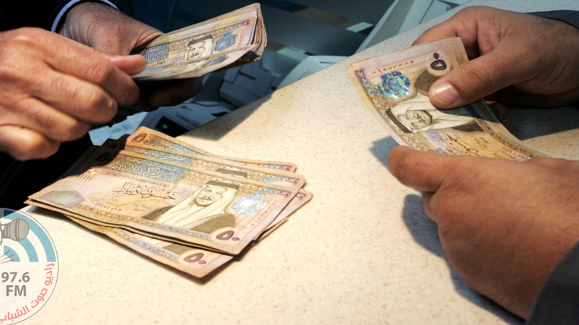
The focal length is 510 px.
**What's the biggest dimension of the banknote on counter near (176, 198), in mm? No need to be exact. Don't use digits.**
one hundred fifty-three millimetres

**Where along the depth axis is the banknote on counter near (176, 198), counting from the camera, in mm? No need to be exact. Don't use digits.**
two hundred eighty-five millimetres

